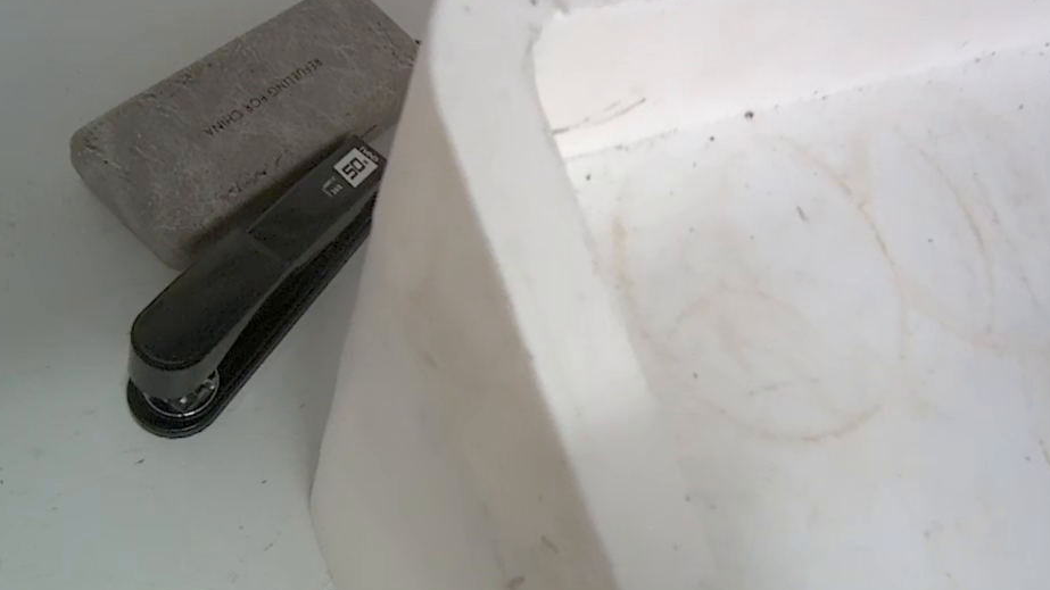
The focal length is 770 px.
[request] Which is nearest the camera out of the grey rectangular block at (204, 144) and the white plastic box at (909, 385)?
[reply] the white plastic box
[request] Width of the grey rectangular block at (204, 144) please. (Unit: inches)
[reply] roughly 2.6 inches
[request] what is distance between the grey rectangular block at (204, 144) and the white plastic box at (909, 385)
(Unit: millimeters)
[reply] roughly 312 millimeters
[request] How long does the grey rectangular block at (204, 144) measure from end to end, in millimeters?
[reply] roughly 160 millimeters
